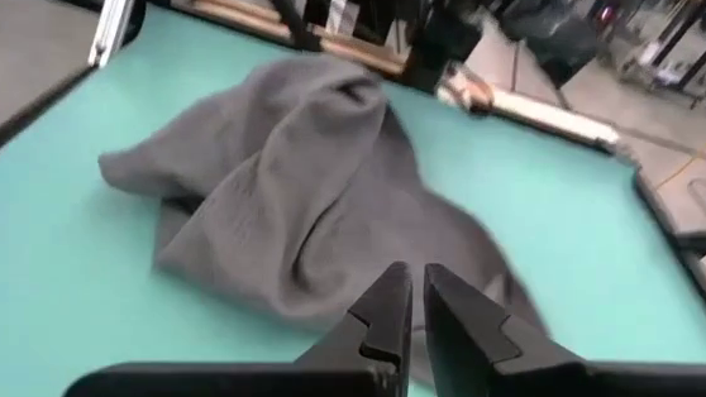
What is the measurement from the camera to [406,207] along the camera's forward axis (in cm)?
43.0

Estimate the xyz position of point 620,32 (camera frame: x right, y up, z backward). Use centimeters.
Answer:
(264.5, 164.6, -391.4)

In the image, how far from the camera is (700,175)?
298.2 centimetres

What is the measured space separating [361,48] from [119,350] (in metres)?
0.51

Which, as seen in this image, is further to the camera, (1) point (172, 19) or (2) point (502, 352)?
(1) point (172, 19)

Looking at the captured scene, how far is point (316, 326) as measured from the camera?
30.4 cm

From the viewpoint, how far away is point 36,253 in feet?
0.96

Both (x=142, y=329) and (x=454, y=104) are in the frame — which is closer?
(x=142, y=329)

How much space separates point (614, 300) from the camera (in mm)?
416

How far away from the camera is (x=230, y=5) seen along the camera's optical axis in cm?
64.1

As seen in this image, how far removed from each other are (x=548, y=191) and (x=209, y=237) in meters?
0.43

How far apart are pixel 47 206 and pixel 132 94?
17.1cm

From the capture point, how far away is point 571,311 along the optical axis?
387 millimetres

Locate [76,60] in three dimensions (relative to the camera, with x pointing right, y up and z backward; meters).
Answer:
(-0.313, 0.157, -0.488)

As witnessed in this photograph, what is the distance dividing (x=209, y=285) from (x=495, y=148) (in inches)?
17.15

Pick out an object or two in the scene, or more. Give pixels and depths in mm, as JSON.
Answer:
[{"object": "towel", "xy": [310, 196], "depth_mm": 331}]

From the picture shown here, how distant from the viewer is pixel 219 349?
27.6 centimetres

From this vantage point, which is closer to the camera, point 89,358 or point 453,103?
point 89,358
